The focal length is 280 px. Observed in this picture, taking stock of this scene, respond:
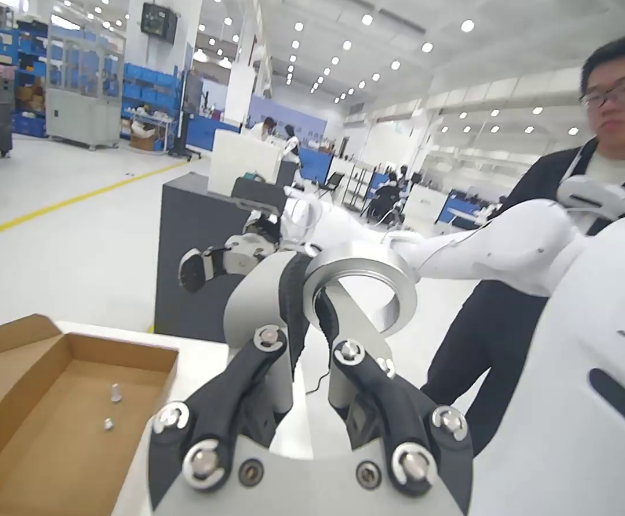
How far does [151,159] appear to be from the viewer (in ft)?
18.025

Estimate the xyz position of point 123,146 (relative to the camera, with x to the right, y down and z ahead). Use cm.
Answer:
(-400.9, -236.5, 584.3)

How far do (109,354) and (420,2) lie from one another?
7050 mm

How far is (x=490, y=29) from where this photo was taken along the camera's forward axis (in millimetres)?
5078

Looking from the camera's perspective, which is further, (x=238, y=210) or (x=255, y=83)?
(x=255, y=83)

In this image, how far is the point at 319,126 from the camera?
23.226ft

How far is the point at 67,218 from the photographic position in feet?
8.086

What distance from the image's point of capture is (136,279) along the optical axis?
200.7cm

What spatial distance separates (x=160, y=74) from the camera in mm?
5513

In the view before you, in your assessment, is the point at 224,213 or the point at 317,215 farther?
the point at 224,213

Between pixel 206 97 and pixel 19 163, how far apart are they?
14.583ft

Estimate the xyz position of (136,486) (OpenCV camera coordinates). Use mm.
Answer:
(-230, 296, 319)

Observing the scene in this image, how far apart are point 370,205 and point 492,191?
2852 mm

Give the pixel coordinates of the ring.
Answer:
[360,296]

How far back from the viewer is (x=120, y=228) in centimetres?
261.7

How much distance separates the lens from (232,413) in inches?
2.66

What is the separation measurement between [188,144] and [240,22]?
3097 mm

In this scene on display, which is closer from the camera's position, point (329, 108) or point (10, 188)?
point (10, 188)
